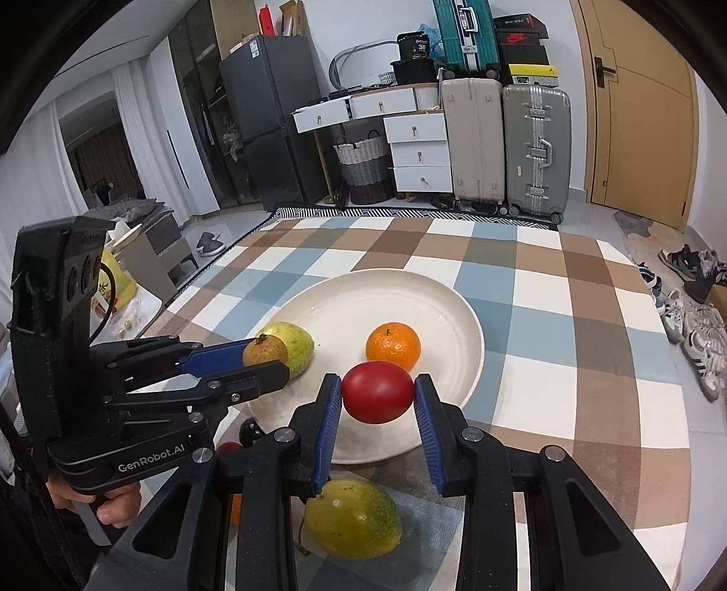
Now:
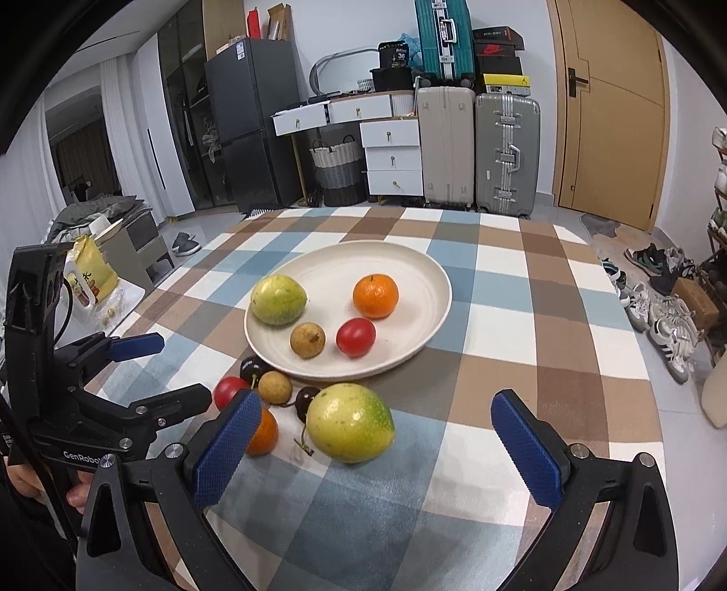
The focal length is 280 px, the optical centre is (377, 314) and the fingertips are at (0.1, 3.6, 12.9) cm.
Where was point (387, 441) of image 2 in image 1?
[391, 548]
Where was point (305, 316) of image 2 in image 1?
[313, 364]
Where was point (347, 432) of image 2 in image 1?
[345, 543]
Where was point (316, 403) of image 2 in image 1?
[313, 505]
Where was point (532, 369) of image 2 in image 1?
[568, 444]
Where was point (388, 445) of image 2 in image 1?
[392, 550]
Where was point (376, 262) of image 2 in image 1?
[397, 295]
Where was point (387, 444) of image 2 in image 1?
[391, 550]
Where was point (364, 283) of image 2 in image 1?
[379, 337]
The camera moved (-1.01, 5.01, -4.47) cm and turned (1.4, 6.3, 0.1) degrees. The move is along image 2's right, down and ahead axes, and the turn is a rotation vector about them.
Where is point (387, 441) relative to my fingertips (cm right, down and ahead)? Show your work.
Same point in image 1: (391, 548)
Lens distortion: too large to triangulate
Depth ≈ 15.3 cm
Right of the camera ≈ 0.6 cm
Down from the camera ≈ 7.5 cm
Offset = (right, down, depth) − fingertips = (0.6, 7.5, 15.3) − (0.1, 3.6, 12.9) = (0.5, 3.9, 2.4) cm
Would the fingertips close on that exact spot? no
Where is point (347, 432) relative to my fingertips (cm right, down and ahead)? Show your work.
Same point in image 1: (345, 543)
Lens distortion: too large to triangulate
Depth ≈ 14.3 cm
Right of the camera ≈ -1.6 cm
Down from the camera ≈ 6.4 cm
Offset = (right, down, depth) − fingertips = (-1.6, 6.4, 14.3) − (0.1, 3.6, 12.9) = (-1.7, 2.8, 1.4) cm
Would the fingertips close on that exact spot? no
